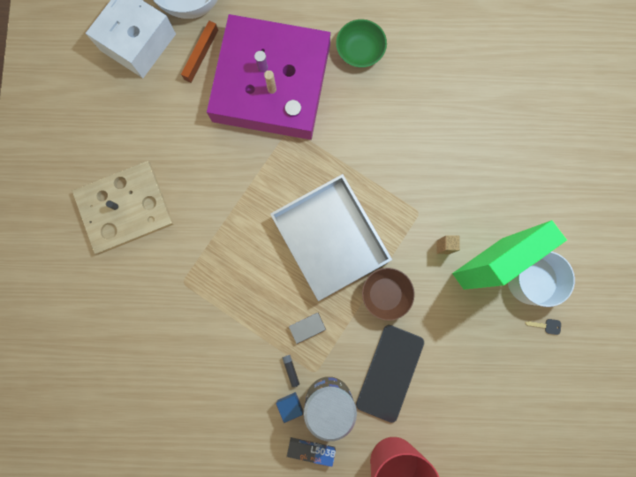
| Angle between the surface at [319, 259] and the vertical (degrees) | 90 |
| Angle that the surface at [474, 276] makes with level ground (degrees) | 90 |
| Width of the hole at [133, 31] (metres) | 0.021 |
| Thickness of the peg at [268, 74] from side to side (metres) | 0.014 |
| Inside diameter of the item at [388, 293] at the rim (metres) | 0.079 |
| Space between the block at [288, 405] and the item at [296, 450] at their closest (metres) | 0.029 |
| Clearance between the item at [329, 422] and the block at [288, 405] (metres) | 0.007 |
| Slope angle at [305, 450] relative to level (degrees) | 1 |
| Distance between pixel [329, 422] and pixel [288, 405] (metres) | 0.099 |
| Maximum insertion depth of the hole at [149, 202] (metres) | 0.010 |
